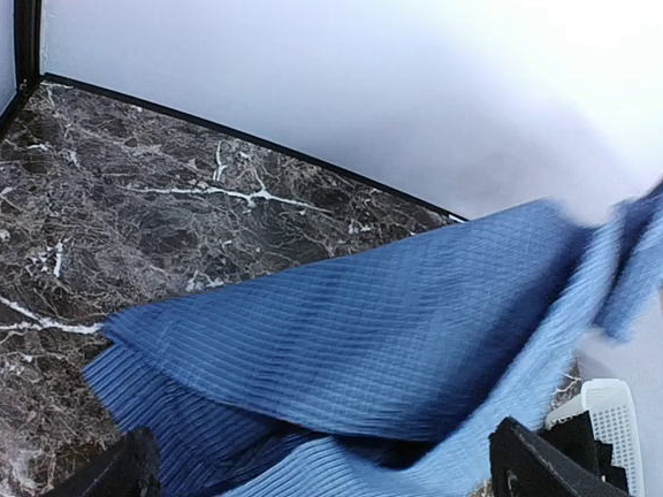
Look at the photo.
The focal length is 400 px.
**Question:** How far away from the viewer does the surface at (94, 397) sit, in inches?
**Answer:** 11.9

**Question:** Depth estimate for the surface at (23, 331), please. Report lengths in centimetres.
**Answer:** 29.1

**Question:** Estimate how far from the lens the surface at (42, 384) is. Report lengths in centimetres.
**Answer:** 28.1

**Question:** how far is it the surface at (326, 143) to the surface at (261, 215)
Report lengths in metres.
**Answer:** 0.178

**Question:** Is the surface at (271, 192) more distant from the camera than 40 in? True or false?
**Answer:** false

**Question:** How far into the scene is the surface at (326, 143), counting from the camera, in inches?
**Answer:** 23.6

